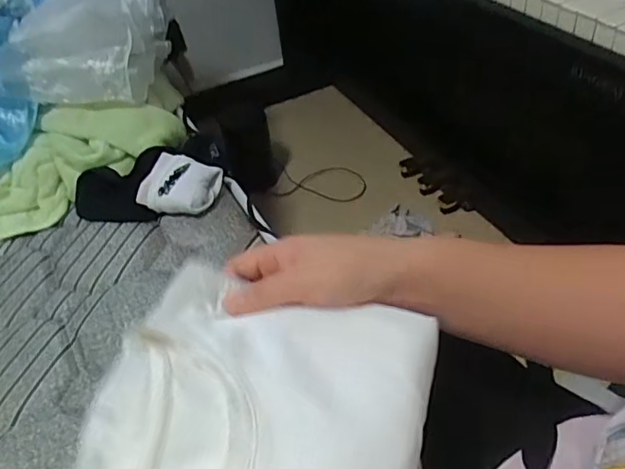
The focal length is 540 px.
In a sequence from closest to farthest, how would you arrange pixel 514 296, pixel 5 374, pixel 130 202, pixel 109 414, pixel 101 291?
pixel 109 414 → pixel 514 296 → pixel 5 374 → pixel 101 291 → pixel 130 202

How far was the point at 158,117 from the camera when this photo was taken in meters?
0.751

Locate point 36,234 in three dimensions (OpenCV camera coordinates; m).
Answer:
(-0.334, 0.000, 0.657)

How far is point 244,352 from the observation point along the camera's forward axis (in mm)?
355

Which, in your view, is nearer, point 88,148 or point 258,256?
point 258,256

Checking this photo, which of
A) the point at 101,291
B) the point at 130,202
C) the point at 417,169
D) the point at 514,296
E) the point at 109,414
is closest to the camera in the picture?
the point at 109,414

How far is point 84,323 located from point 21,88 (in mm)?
378

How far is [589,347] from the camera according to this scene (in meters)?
0.401

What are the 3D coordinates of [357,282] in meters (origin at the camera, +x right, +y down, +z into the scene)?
(0.033, 0.035, 0.398)

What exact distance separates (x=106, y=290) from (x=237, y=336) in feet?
0.856

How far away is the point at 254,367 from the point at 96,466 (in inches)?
4.10

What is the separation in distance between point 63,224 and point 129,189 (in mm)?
93

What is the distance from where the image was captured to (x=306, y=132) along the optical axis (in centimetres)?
186.5

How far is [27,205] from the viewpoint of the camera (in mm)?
684

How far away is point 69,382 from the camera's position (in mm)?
501

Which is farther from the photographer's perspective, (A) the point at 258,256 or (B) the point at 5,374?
(B) the point at 5,374

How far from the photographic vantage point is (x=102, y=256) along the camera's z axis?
61.2 cm

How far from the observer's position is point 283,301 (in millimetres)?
399

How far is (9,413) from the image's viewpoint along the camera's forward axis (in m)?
0.483

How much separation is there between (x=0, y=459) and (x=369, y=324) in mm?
331

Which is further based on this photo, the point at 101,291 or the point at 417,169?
the point at 417,169

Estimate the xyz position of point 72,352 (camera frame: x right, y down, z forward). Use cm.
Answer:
(-23.2, 11.5, 52.6)

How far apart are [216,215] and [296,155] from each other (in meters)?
1.249
